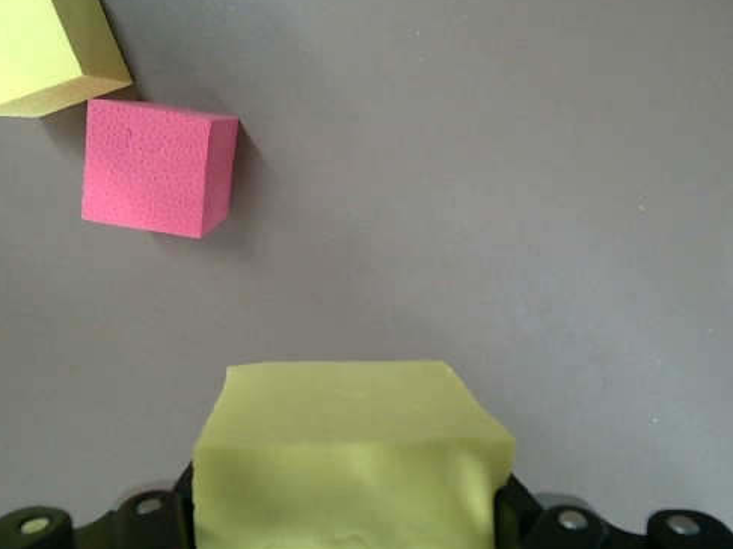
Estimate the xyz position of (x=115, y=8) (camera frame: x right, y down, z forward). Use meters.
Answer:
(-0.141, -0.149, 0.325)

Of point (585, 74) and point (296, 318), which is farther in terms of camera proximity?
point (296, 318)

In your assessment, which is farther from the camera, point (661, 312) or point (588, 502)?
point (588, 502)

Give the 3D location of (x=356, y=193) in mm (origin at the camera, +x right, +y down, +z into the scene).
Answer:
(-6, -49, 354)

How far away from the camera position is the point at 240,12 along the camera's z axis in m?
0.33

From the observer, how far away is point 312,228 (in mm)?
360

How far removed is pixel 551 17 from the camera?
0.33 meters

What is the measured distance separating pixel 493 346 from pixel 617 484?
0.14 m

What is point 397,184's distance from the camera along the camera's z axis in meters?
0.35

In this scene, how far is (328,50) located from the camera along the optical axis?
1.087ft

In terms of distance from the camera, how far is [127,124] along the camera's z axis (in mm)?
283

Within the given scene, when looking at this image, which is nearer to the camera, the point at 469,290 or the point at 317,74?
the point at 317,74

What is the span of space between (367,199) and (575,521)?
26.6 centimetres

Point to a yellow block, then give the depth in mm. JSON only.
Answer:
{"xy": [346, 486], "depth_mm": 115}

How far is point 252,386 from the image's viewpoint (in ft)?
0.47

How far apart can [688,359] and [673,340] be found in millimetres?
19

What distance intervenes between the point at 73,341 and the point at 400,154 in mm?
238

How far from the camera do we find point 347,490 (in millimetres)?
115
